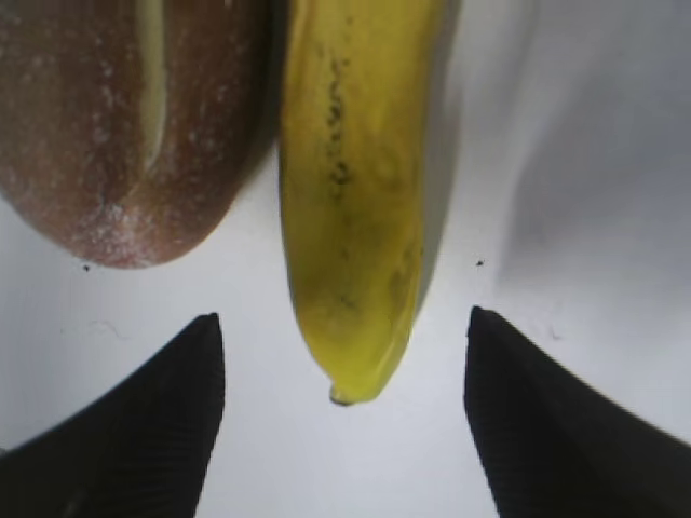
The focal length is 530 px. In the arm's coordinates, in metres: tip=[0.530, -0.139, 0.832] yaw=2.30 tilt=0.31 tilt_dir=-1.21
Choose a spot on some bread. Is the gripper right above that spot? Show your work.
Bread: pixel (131, 119)
Where the gripper would land: (356, 325)
Gap right in the image ≈ -0.040 m
Gap up in the image ≈ 0.052 m
Image right, in the arm's axes = (cos(yaw), sin(yaw)) = (cos(2.30), sin(2.30)) = (-0.666, 0.746)
Image up, in the arm's axes = (-sin(yaw), cos(yaw)) = (-0.746, -0.666)
Move = gap right × image right + gap up × image up = -0.040 × (-0.666, 0.746) + 0.052 × (-0.746, -0.666) = (-0.012, -0.064) m
Goal = tip + move = (0.530, -0.139) + (-0.012, -0.064) = (0.518, -0.203) m
Length of the move = √((-0.012)² + (-0.064)²) = 0.065 m
Lined up (within 0.02 m)? 0.065 ≥ 0.02, so no
